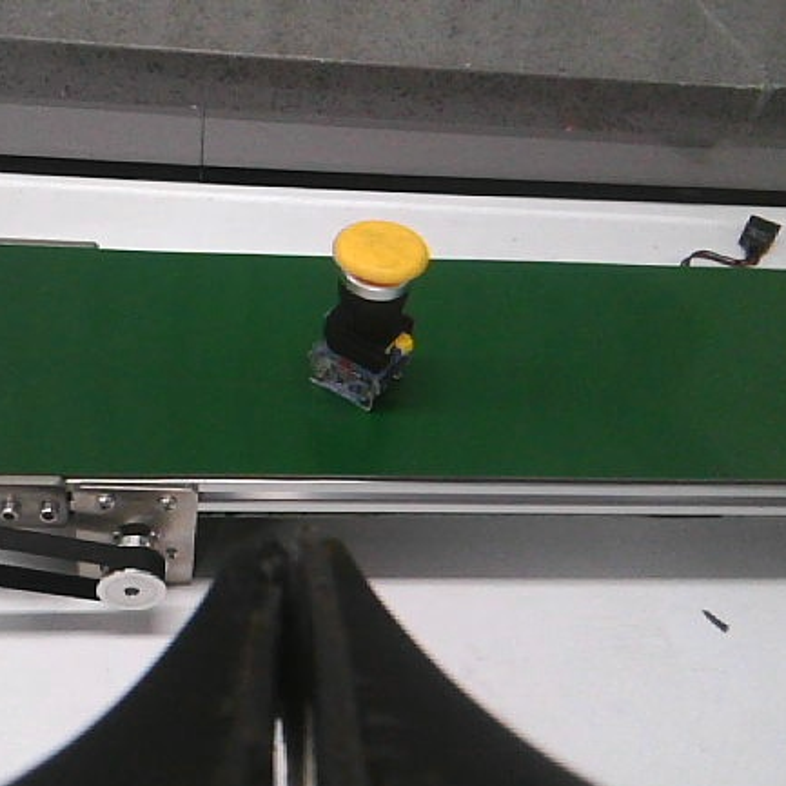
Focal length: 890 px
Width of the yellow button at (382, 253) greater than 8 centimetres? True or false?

false

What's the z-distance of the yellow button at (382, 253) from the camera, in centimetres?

around 35.6 centimetres

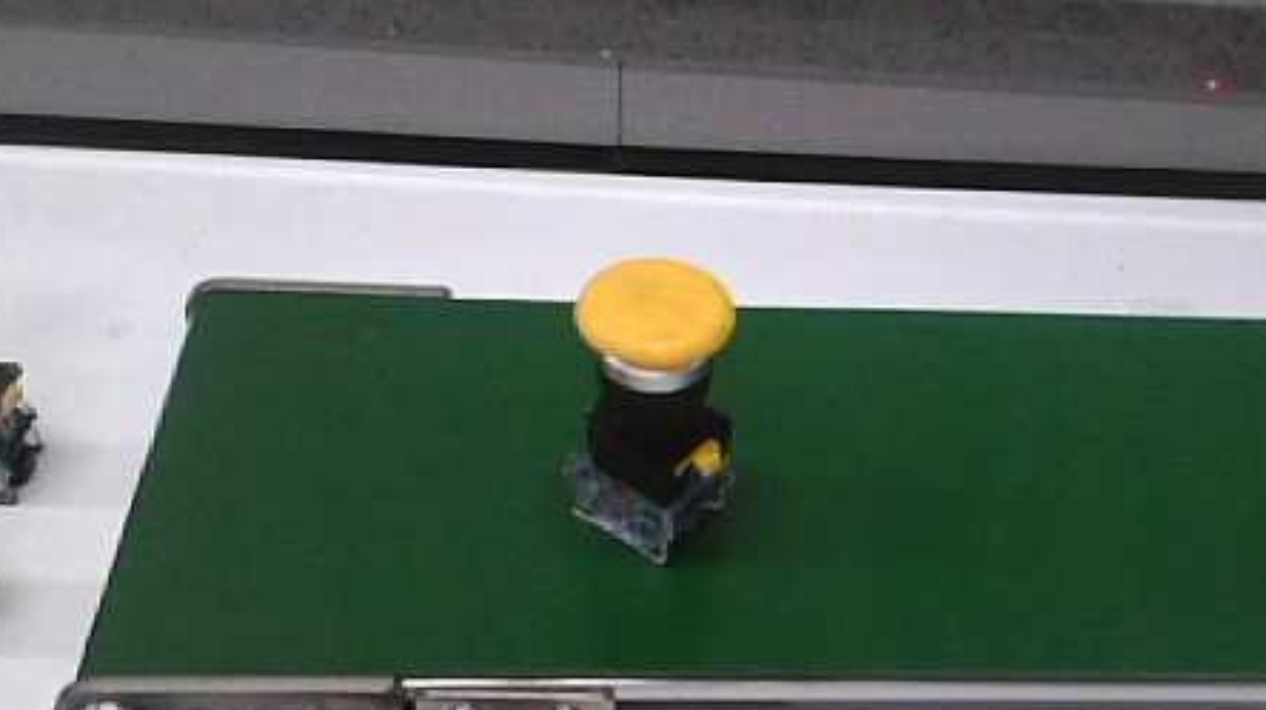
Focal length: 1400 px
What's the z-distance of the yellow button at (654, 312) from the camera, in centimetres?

around 34.7 centimetres

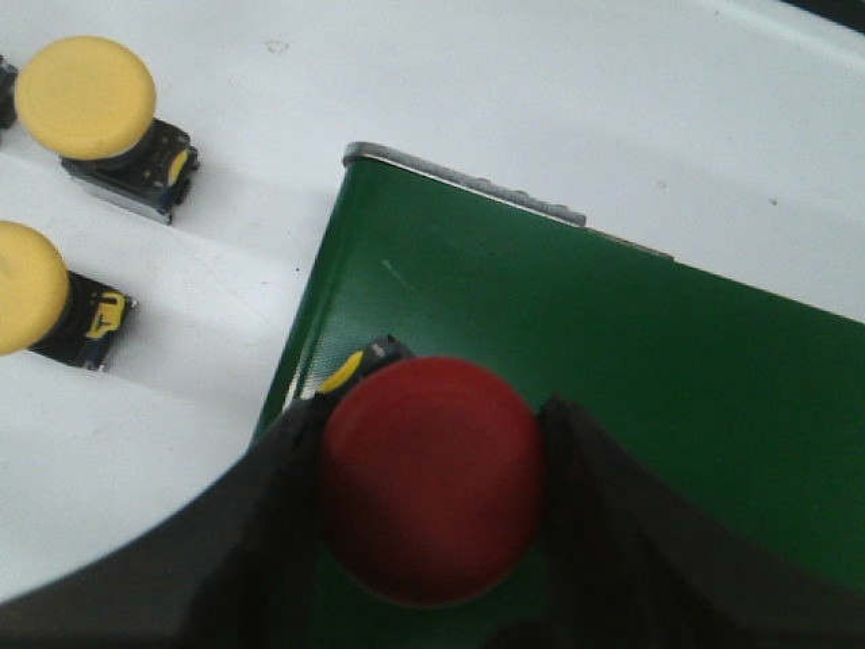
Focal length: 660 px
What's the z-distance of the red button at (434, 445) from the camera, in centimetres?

around 10.3 centimetres

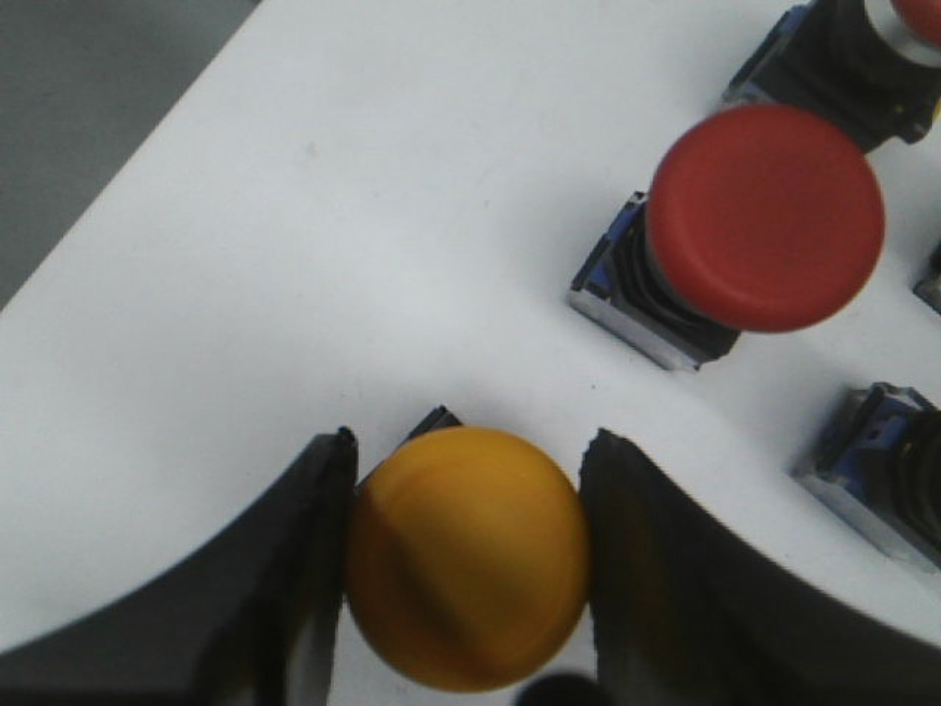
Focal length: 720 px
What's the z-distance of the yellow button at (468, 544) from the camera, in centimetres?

around 9.9 centimetres

